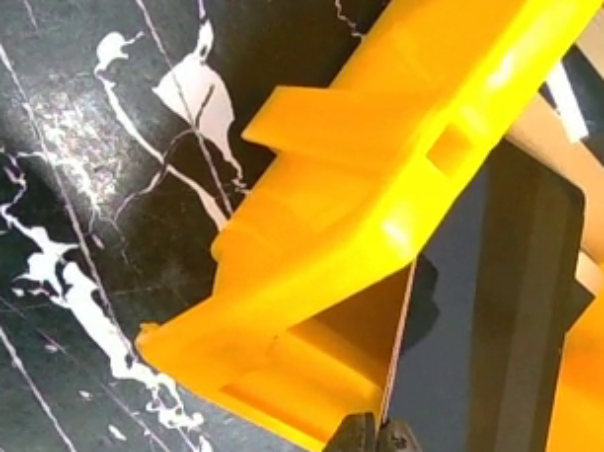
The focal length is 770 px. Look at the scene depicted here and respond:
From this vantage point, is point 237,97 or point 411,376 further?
point 237,97

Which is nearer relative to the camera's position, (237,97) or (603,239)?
(237,97)

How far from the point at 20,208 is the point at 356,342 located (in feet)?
0.241

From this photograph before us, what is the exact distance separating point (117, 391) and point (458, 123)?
0.107 meters

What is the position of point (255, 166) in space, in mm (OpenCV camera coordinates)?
(-10, -13, 182)

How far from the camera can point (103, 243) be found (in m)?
0.171

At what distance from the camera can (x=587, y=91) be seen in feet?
0.581

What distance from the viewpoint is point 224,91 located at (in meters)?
0.176

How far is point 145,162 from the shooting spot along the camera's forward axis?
172mm

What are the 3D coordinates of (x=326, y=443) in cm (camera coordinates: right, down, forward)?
(0.4, 3.5, 12.2)

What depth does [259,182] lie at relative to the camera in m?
0.178

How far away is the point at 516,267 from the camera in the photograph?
17.5 cm

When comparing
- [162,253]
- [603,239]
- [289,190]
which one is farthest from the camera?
[603,239]

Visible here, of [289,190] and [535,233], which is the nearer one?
[289,190]

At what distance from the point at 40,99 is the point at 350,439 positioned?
9.3 cm

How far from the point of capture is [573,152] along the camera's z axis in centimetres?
18.7

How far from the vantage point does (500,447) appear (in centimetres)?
16.7

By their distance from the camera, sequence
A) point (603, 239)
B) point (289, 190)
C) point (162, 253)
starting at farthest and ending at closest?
point (603, 239) → point (162, 253) → point (289, 190)

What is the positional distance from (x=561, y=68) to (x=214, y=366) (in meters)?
0.101

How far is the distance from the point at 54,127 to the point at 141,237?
0.028m

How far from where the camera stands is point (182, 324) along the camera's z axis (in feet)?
0.451

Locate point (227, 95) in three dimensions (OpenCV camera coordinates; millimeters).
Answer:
(-16, -28, 177)
